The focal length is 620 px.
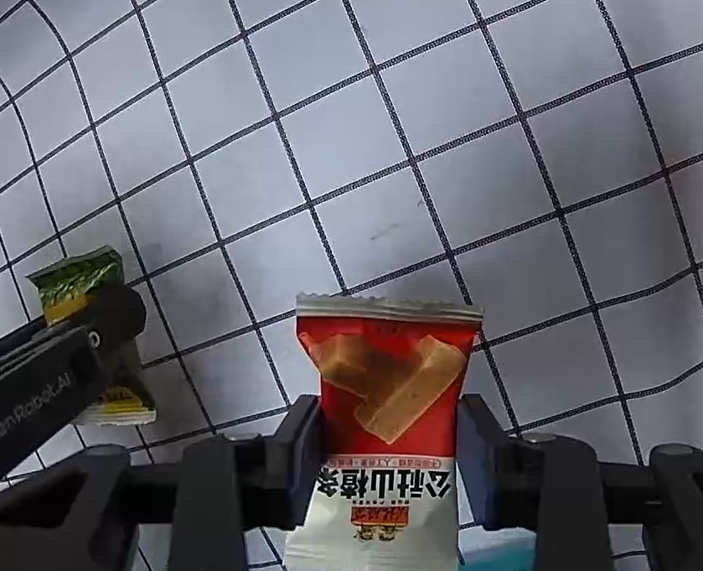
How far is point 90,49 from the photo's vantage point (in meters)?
0.240

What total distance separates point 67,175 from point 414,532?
0.211 metres

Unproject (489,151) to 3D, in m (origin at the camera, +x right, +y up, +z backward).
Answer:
(0.046, 0.045, -0.203)

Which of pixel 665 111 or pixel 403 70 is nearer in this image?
pixel 665 111

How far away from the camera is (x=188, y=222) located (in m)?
0.242

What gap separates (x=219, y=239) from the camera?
0.239 m

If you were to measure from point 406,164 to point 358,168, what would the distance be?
17mm

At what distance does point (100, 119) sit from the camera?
246 millimetres

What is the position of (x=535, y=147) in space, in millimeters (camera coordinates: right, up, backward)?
(61, 46, -198)

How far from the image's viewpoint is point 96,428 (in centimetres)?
27.8

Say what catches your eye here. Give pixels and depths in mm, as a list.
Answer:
- red packet (385, 430): 142 mm

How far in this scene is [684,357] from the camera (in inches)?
7.70

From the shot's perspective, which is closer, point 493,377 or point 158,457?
point 493,377

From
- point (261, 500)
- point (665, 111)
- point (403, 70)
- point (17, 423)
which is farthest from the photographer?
point (403, 70)

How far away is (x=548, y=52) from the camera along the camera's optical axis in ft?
0.621

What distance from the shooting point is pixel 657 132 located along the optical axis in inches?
7.25

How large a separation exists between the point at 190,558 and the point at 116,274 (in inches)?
6.87

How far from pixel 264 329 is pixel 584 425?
0.126 m
